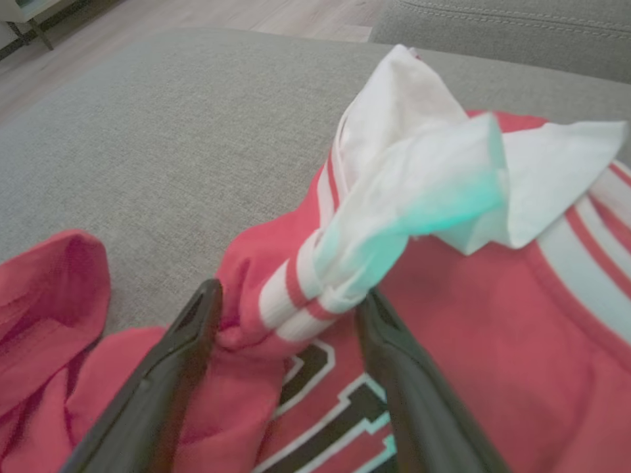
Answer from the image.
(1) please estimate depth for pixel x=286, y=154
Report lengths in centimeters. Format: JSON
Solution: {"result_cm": 17.3}
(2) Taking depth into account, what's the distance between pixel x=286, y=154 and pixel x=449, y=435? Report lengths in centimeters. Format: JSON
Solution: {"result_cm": 14.5}
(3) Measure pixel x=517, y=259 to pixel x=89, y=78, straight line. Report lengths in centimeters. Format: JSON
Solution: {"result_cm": 37.9}
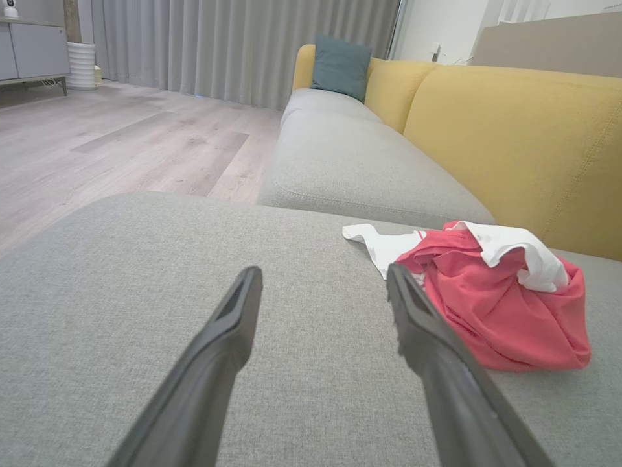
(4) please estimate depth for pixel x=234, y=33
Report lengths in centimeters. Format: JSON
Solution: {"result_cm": 326.5}
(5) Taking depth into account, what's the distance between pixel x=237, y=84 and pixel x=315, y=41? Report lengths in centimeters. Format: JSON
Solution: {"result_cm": 119.7}
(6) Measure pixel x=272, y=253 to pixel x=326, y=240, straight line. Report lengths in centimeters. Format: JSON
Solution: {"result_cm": 7.9}
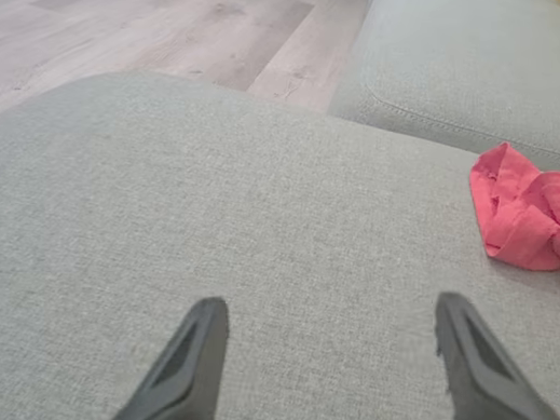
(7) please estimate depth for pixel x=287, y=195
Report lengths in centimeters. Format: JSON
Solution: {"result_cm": 33.2}
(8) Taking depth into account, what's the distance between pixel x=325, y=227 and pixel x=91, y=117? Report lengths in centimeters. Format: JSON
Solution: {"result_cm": 20.1}
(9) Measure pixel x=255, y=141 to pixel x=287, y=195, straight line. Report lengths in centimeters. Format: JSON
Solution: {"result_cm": 7.7}
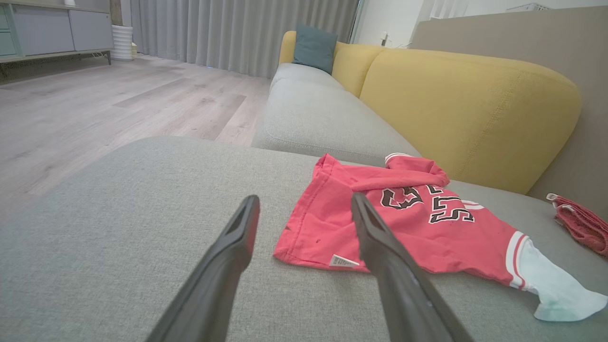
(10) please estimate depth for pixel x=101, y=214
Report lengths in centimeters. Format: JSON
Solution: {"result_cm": 25.3}
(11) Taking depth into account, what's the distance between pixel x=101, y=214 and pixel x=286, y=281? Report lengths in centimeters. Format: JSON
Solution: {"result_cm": 22.0}
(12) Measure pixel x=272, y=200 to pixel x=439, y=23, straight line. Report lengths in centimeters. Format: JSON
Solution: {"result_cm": 166.5}
